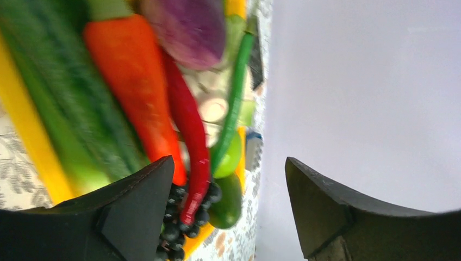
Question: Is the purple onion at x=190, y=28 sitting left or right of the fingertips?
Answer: To grasp the purple onion at x=190, y=28, the jaws have to slide left.

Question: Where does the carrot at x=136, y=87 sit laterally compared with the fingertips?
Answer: The side offset from the fingertips to the carrot at x=136, y=87 works out to 0.059 m left.

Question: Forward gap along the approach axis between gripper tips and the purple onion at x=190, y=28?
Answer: For the fingertips to be even with the purple onion at x=190, y=28, the arm must advance 0.079 m.

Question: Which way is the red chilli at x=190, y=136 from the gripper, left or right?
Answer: Relative to my fingers, the red chilli at x=190, y=136 is on my left.

